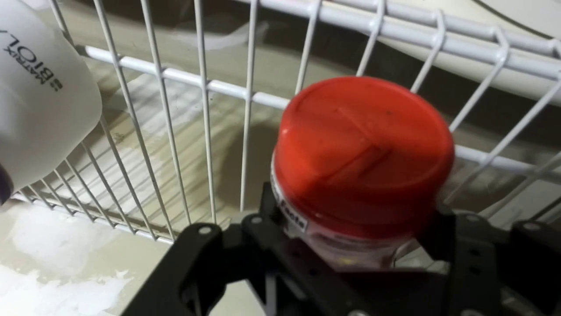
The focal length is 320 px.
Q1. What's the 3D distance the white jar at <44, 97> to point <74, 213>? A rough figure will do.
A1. 11 inches

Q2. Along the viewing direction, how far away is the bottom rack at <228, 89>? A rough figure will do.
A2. 7 inches

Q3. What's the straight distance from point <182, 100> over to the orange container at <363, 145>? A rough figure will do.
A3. 20 inches

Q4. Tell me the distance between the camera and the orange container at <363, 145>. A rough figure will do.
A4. 4 inches

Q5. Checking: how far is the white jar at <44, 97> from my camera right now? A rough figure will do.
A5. 6 inches

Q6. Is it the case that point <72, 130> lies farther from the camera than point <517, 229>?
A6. yep

